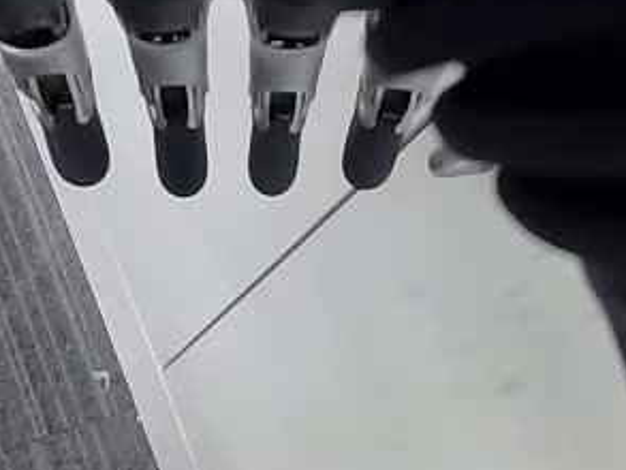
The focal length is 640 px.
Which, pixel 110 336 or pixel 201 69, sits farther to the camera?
pixel 110 336

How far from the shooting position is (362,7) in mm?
74

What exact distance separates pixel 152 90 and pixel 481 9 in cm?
10.2

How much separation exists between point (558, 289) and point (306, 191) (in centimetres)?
15.6

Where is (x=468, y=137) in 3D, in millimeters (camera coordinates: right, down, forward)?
(17, -11, 74)

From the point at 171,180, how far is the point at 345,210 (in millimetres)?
166

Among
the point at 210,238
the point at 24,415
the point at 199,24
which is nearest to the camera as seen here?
the point at 199,24

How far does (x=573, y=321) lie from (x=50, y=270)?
0.57 metres

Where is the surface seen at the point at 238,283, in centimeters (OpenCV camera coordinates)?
(-5.2, 3.3, 44.2)

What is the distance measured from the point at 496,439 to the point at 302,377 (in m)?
0.15

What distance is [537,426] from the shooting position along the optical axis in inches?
10.42

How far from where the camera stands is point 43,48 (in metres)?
0.12

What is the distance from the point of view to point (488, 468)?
0.954 feet

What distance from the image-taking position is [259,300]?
424 millimetres

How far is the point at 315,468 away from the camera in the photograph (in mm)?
411

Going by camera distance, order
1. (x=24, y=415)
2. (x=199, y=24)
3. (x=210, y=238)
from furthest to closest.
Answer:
1. (x=24, y=415)
2. (x=210, y=238)
3. (x=199, y=24)

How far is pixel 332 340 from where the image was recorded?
0.37m

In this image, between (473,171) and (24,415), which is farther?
(24,415)

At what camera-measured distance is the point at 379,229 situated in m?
0.32

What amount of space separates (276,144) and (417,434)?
0.21 metres

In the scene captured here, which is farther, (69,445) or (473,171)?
(69,445)

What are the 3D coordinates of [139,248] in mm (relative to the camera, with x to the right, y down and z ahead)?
(-158, 12, 580)

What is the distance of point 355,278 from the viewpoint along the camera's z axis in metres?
0.34
